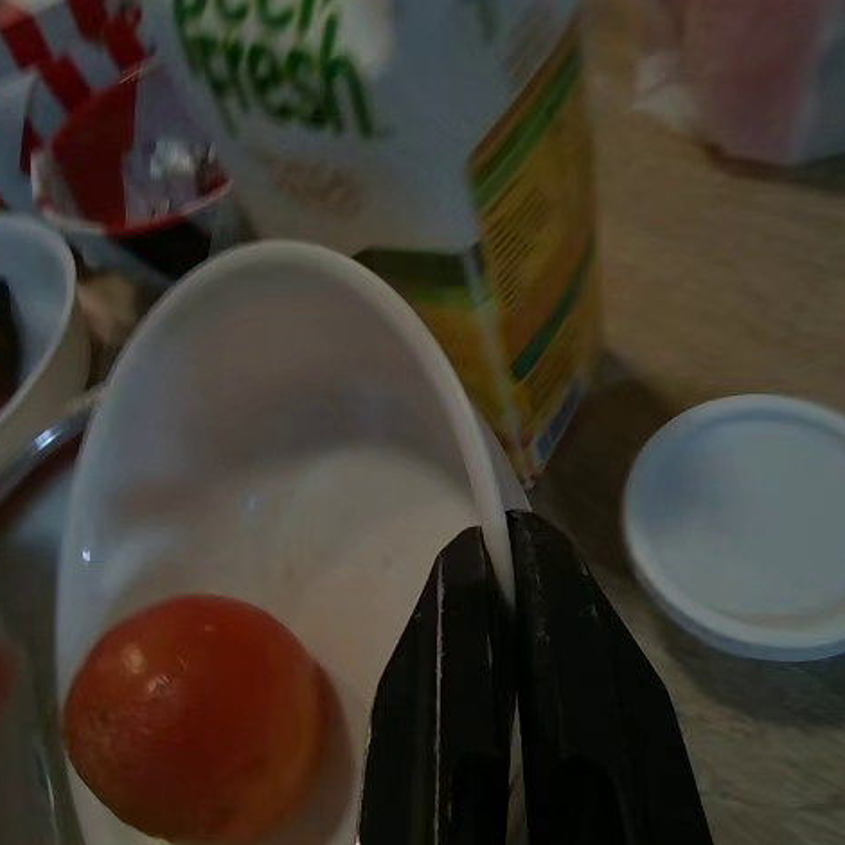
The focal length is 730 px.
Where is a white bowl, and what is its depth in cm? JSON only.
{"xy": [257, 410], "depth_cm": 16.9}
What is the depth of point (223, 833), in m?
0.14
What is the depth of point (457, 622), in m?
0.08
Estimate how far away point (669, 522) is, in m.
0.19
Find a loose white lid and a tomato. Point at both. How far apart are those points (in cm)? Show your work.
Loose white lid: at (775, 525), depth ≈ 18.5 cm
Tomato: at (195, 718), depth ≈ 13.8 cm
Difference across the image ≈ 13.6 cm
Depth difference = 18.5 - 13.8 = 4.7 cm
Straight-line distance = sqrt(difference across the image^2 + depth difference^2) = sqrt(13.6^2 + 4.7^2) = 14.4 cm
